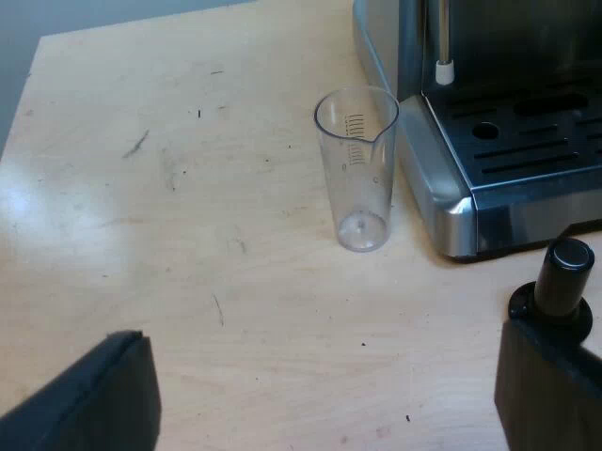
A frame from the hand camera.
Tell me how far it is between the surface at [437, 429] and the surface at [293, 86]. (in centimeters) 36.3 centimeters.
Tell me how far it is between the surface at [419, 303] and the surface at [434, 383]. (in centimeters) 5.9 centimeters.
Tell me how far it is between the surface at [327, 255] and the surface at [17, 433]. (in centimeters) 35.1 centimeters.
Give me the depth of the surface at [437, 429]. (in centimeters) 33.3 centimeters.
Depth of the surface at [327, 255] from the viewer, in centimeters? 42.4 centimeters.
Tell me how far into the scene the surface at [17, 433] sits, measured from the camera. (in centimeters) 7.8 centimeters.
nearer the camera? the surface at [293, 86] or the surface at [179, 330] The surface at [179, 330].
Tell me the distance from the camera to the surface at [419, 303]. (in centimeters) 39.0 centimeters.
